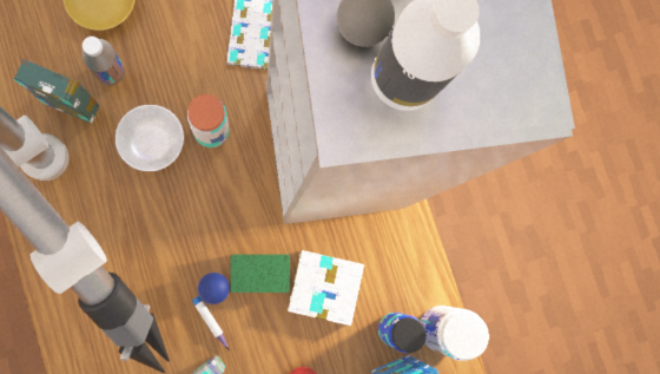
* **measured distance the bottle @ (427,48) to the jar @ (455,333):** 0.748 metres.
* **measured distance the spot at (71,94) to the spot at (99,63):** 0.090 metres.
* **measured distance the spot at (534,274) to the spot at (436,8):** 1.697 metres.
